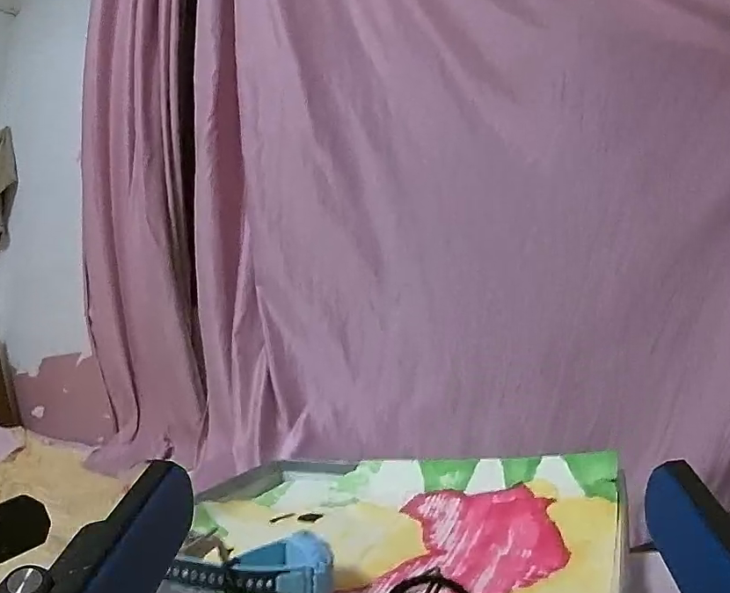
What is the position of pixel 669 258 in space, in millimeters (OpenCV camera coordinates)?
(588, -78, 929)

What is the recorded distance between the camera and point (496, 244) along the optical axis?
3.520 ft

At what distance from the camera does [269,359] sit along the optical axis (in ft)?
3.80

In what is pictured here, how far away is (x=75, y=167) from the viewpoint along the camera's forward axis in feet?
6.23

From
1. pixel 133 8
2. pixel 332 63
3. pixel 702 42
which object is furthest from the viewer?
pixel 133 8

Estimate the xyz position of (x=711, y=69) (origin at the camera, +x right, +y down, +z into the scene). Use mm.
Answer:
(694, -474, 868)

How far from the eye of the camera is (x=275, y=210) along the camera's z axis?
1.22 m

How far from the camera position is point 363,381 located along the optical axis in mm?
1121

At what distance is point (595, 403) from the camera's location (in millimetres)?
980

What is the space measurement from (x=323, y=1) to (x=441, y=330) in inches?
35.16

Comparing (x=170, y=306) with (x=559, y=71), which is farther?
(x=170, y=306)

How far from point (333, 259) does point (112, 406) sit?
1.22 m

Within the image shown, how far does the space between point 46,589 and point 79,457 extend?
2.09m

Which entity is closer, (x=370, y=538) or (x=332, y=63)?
(x=370, y=538)

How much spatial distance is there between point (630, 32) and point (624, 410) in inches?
30.79

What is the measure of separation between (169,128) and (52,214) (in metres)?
0.89

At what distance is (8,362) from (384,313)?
217.0cm

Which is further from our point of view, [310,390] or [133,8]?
[133,8]

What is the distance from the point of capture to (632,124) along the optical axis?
953 millimetres

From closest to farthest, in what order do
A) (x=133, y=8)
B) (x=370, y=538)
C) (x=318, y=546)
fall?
(x=318, y=546), (x=370, y=538), (x=133, y=8)

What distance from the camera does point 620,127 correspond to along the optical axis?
3.166 feet

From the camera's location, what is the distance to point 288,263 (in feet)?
3.94

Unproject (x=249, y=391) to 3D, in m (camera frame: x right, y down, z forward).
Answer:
(-0.255, 0.205, 1.156)
